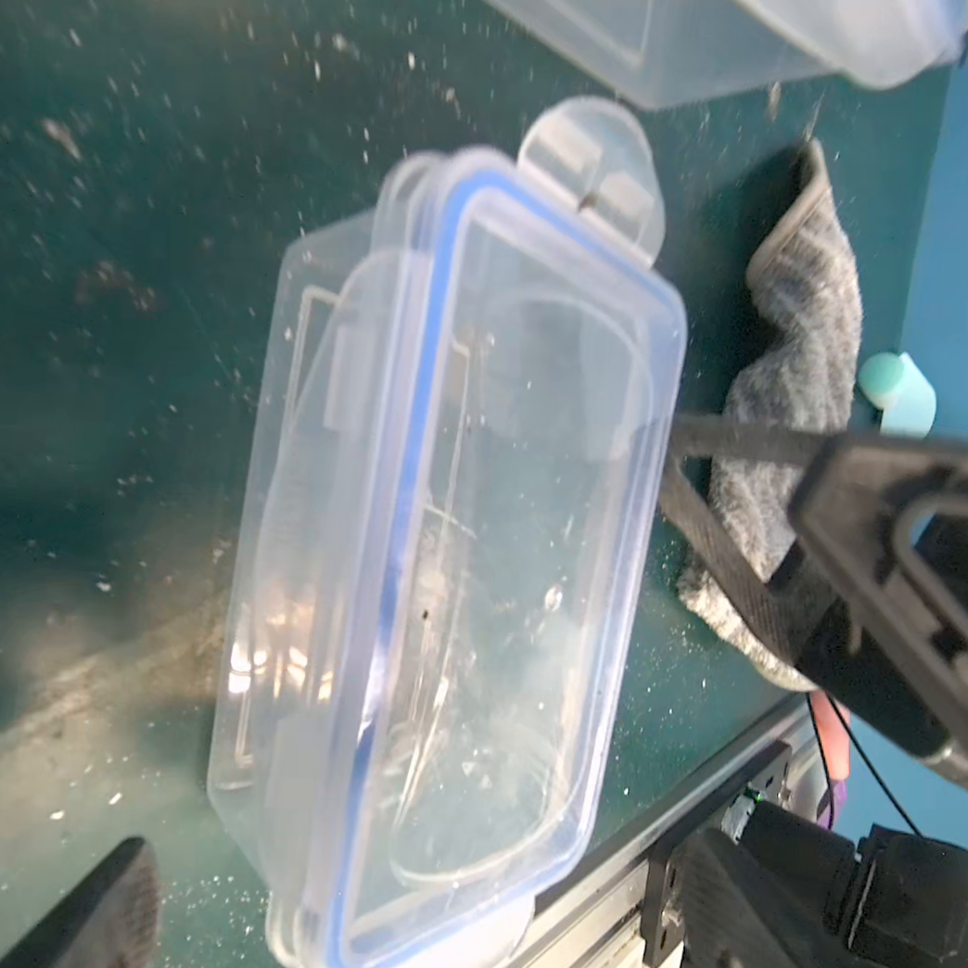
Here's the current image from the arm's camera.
> Gripper needs to face the grey cloth located at (794, 388). What's the shift across and up/down?
16.5 cm right, 0.2 cm up.
> Given the gripper's current pointing direction, how far ahead of the fingertips is the grey cloth located at (794, 388)?
20.2 cm.
